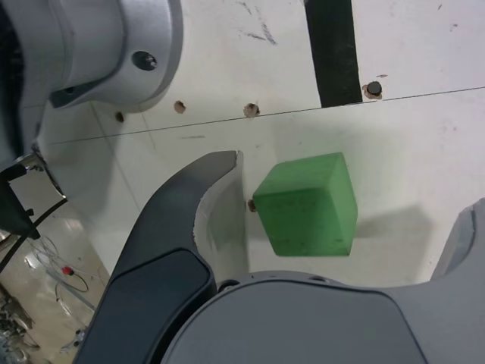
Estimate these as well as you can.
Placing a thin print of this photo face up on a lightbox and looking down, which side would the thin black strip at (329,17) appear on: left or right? right
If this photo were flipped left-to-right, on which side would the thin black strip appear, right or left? left
